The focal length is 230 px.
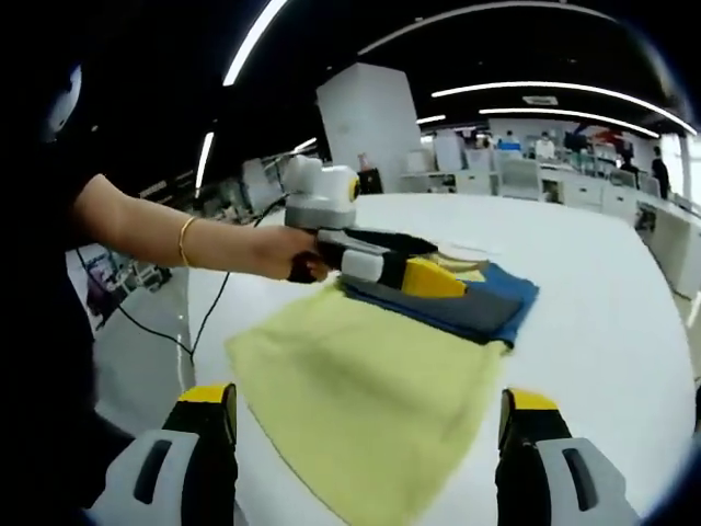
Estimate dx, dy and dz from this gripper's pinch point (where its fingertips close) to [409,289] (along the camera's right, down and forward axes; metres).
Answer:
(0.024, -0.049, 0.050)

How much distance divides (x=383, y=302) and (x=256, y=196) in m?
5.240

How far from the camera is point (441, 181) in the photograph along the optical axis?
9.317 ft

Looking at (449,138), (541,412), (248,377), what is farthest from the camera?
(449,138)

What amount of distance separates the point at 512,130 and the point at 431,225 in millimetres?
5767

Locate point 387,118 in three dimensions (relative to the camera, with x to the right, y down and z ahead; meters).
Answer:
(0.352, -2.378, 2.774)

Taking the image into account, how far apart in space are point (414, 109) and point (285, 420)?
415.2cm

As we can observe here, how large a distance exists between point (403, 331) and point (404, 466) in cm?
17.6

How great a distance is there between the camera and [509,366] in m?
0.206

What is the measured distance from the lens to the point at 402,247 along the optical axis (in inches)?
10.40

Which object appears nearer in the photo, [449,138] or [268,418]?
[268,418]

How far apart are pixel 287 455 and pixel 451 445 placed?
15.6 cm

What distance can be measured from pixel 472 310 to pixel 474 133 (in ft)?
18.333

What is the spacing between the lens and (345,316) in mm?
357

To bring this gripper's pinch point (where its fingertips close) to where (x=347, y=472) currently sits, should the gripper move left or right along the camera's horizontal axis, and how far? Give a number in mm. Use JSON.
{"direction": "left", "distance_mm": 25}

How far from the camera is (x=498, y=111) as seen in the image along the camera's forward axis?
372.6 cm

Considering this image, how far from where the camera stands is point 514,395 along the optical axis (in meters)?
0.083

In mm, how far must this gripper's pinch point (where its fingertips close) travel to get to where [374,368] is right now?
135

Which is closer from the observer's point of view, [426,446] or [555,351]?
[426,446]

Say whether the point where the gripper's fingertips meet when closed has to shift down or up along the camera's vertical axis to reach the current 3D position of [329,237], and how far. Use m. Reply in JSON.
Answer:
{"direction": "up", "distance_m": 0.095}

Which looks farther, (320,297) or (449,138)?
(449,138)

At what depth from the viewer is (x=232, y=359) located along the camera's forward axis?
0.316 meters

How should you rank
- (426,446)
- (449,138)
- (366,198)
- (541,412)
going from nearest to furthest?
(541,412), (426,446), (366,198), (449,138)

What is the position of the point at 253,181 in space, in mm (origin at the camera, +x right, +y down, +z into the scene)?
(-2444, -2249, 4436)

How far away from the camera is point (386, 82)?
256.9 cm

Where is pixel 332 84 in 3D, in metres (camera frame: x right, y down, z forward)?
(-0.472, -3.040, 2.606)

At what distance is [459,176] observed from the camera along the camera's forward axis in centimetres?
213.0
